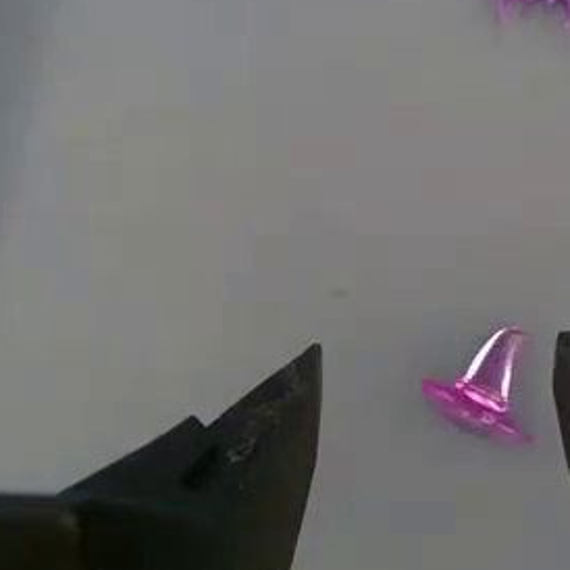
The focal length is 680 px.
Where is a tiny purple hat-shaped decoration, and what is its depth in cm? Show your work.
Location: (473, 402)
Edges: (423, 388), (510, 385)
Span in the image = sqrt((510 - 423)**2 + (388 - 385)**2) = 87 px
Real span ~ 1.8 cm
Distance from the camera = focal length * real span / span in the image = 680 * 1.8 / 87 = 14.1 cm
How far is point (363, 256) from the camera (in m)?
0.146
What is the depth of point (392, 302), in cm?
14.4
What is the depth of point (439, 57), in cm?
15.1
